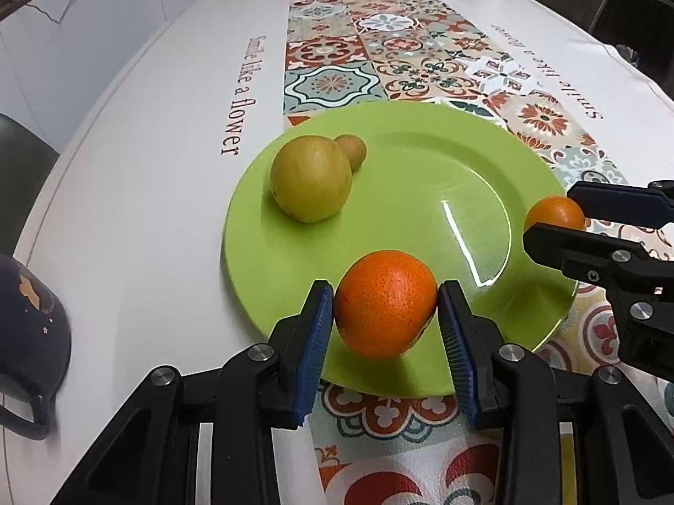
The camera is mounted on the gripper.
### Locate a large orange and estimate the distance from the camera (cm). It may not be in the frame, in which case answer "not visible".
(383, 308), 10.4 cm

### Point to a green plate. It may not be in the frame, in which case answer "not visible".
(433, 188)

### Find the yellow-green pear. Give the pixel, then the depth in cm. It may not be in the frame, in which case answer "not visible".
(309, 179), 17.6 cm

